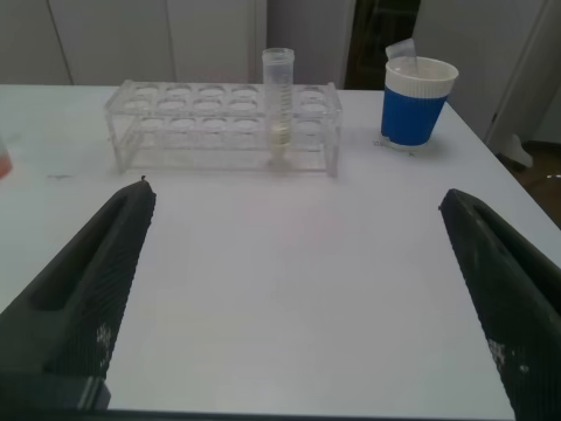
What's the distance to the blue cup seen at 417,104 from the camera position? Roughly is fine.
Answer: 42 cm
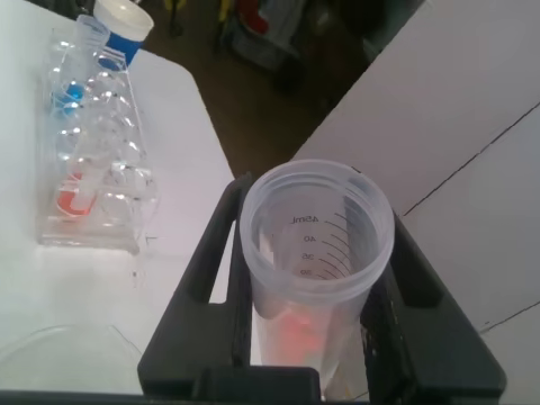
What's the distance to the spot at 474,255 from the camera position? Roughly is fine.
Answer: 99 cm
